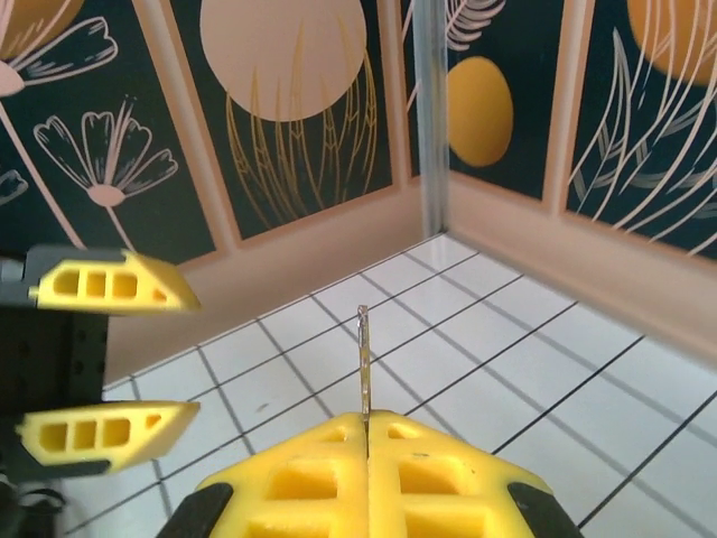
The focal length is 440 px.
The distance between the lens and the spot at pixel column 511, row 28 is 63.0 cm.
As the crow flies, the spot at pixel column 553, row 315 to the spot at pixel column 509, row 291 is 8.1 cm.
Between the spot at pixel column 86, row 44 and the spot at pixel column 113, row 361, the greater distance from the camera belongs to the spot at pixel column 113, row 361.
